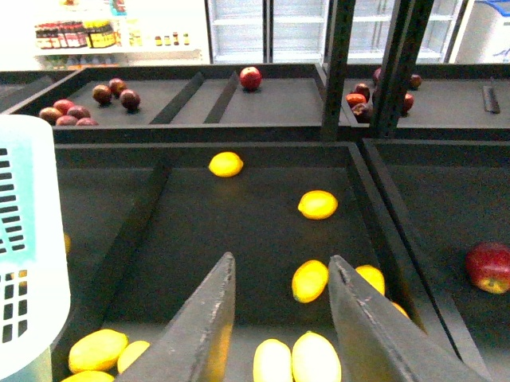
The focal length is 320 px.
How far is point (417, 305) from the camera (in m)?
0.48
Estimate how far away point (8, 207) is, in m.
0.39
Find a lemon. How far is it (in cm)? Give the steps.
Position in the image: (317, 204)
Endpoints: (298, 204), (337, 204)
Size in the image = 337 - 298 = 39 px
Actual size ≈ 8.9 cm
Distance = focal length × actual size / size in the image = 320 × 8.9 / 39 = 73.0 cm
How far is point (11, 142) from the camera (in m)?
0.34
